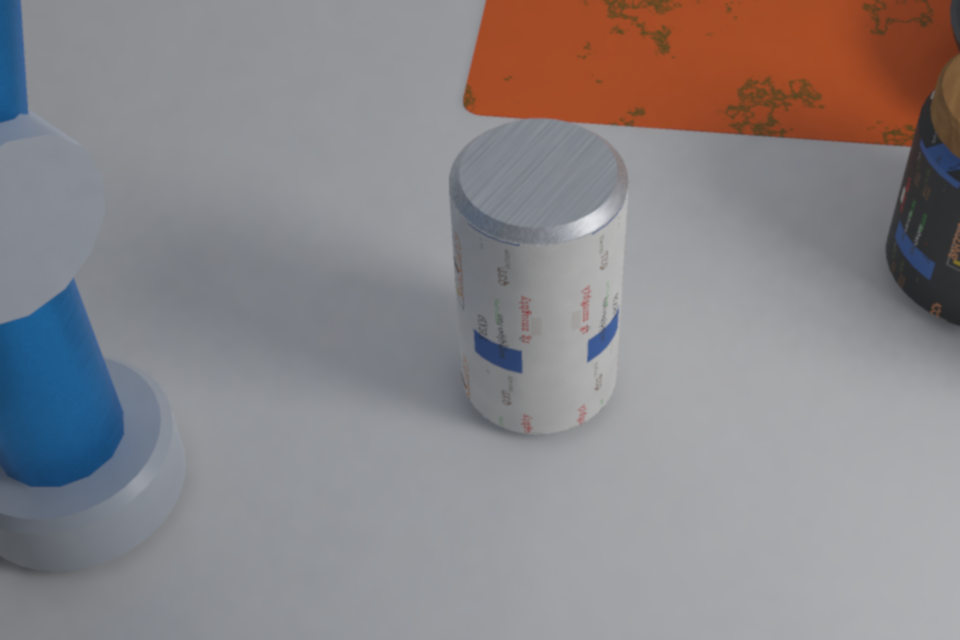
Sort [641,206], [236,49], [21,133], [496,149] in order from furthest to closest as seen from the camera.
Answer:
[236,49]
[641,206]
[496,149]
[21,133]

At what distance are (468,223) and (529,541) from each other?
133 mm

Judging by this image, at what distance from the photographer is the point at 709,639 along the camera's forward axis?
0.53 metres

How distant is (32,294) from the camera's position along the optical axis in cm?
45.6

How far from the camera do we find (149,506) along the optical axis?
1.811 feet

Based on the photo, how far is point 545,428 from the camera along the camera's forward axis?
0.58m

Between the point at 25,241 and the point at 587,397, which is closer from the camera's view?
the point at 25,241

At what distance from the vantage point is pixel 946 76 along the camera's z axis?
0.58m

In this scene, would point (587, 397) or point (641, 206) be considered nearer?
point (587, 397)

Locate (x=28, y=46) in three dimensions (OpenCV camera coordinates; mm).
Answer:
(-246, -149, 773)

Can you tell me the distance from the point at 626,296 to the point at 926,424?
5.53 inches

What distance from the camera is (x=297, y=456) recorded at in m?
0.59

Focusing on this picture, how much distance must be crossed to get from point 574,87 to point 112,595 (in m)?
0.35

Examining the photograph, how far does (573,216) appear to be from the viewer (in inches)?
19.81

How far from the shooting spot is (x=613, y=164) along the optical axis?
1.706 ft

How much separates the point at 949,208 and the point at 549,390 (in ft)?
0.59

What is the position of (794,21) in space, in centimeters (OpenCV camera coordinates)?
(16.9, -16.1, 76.4)

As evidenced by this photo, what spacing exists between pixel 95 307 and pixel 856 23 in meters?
0.42

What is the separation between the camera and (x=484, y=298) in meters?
0.53

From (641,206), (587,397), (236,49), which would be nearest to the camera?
(587,397)

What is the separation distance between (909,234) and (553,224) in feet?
0.63

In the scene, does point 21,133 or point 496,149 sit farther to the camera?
point 496,149

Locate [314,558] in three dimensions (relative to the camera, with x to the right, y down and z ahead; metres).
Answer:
(-0.065, 0.093, 0.557)
